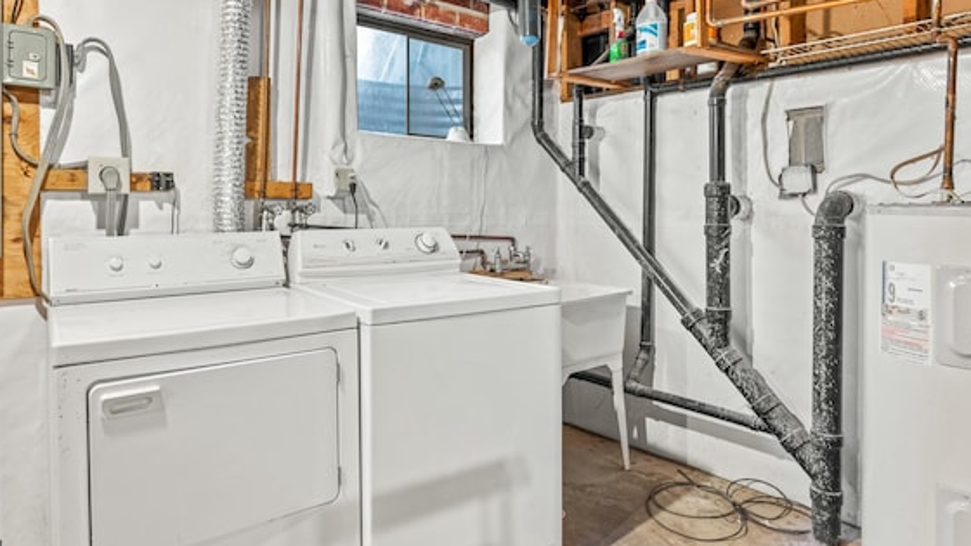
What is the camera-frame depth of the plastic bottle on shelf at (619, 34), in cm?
271.3
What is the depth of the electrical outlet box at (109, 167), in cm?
199.2
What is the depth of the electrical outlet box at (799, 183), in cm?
243.6
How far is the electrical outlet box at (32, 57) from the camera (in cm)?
188.3
